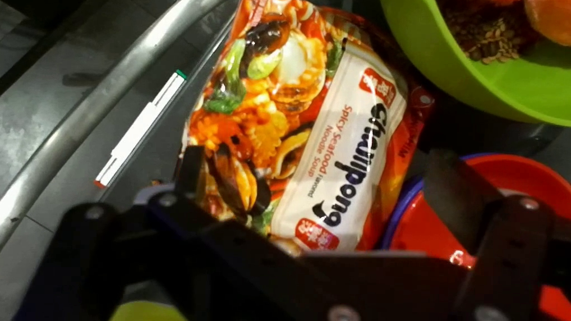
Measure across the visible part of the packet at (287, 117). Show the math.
Real size: about 12.5 cm
Opposite edges: (206, 84), (407, 168)
Size in the image = sqrt((407 - 206)^2 + (168 - 84)^2) = 218 px
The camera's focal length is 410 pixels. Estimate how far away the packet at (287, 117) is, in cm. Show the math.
Distance from the camera = focal length * real size / size in the image = 410 * 12.5 / 218 = 23.5 cm
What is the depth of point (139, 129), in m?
0.28
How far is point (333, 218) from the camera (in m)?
0.22
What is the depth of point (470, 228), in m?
0.13
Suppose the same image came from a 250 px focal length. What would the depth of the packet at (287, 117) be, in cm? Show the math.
Distance from the camera = focal length * real size / size in the image = 250 * 12.5 / 218 = 14.3 cm
